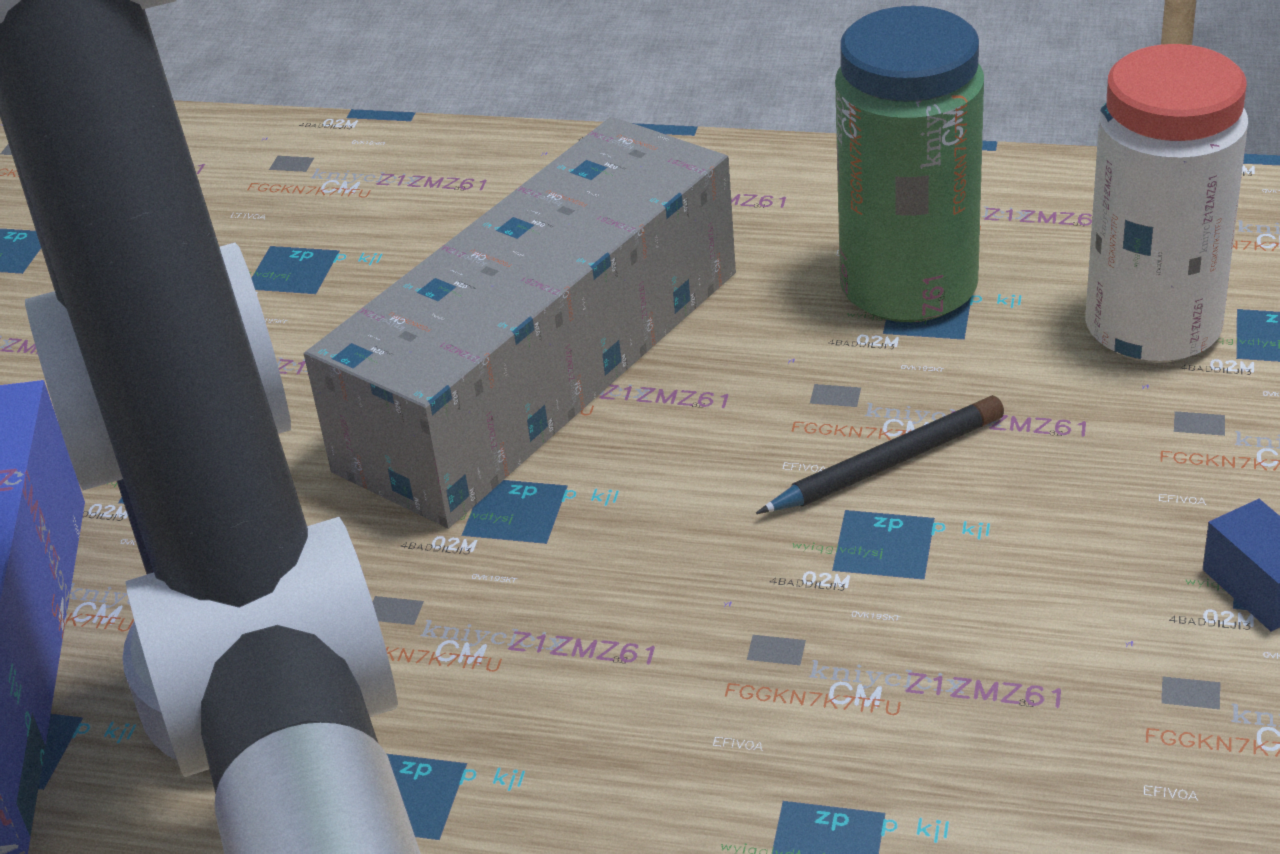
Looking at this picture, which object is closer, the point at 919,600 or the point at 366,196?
the point at 919,600

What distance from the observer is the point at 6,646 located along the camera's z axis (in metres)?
0.782

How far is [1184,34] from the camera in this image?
75.56 inches

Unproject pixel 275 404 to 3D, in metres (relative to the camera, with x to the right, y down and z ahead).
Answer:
(-0.123, -0.008, 0.713)

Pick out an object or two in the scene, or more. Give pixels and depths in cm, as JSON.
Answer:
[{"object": "jar", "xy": [909, 162], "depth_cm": 91.5}, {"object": "box", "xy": [522, 319], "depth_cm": 89.0}]

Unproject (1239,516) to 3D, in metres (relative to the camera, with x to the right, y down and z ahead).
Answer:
(0.234, 0.035, 0.826)

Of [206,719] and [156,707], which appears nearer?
[206,719]

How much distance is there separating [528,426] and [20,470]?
8.40 inches

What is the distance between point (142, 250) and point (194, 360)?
0.038m

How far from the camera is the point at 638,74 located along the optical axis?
246.4 centimetres

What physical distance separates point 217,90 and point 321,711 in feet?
6.473

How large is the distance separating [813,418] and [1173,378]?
160 mm

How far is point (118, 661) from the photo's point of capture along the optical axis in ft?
2.792

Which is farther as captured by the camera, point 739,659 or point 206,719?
point 739,659

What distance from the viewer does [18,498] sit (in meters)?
0.825

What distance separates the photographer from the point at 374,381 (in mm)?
866

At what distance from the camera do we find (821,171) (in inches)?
42.53

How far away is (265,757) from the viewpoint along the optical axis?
2.054 ft
